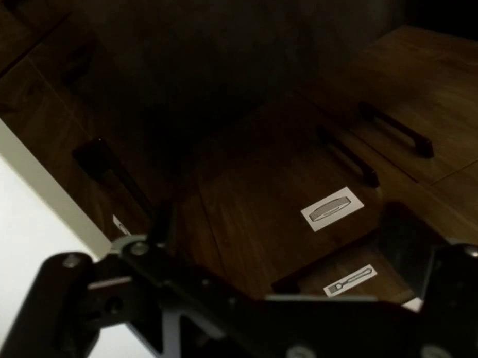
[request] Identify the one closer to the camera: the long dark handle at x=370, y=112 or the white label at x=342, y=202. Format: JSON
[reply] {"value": "white label"}
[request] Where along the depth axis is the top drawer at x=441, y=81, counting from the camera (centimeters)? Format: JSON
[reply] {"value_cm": 79.7}
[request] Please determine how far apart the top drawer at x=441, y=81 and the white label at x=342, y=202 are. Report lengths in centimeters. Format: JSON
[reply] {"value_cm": 37.6}
